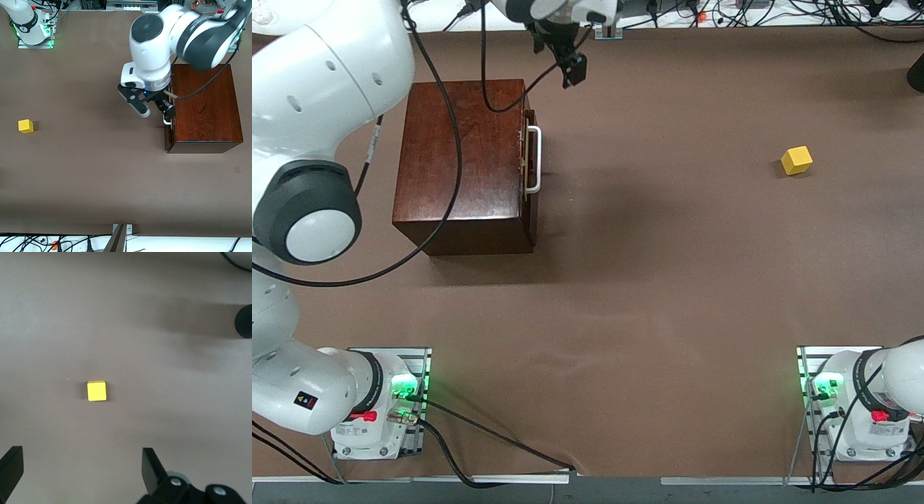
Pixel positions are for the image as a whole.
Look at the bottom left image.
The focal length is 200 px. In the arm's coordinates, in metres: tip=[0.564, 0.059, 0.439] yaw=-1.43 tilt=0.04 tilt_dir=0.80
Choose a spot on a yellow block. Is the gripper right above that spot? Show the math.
Yellow block: pixel (96, 391)
Going straight down, the gripper lands at: (96, 387)
Offset right in the image ≈ 0.003 m
Offset up in the image ≈ -0.009 m
Image right, in the arm's axes = (cos(yaw), sin(yaw)) = (cos(-1.43), sin(-1.43)) = (0.140, -0.990)
Image up, in the arm's axes = (-sin(yaw), cos(yaw)) = (0.990, 0.140)
Move = offset right × image right + offset up × image up = 0.003 × (0.140, -0.990) + (-0.009) × (0.990, 0.140) = (-0.008, -0.004) m
New position = tip + move = (0.564, 0.059) + (-0.008, -0.004) = (0.556, 0.055) m
Distance to move = √((-0.008)² + (-0.004)²) = 0.009 m
Lined up (within 0.02 m)? 0.009 < 0.02, so yes
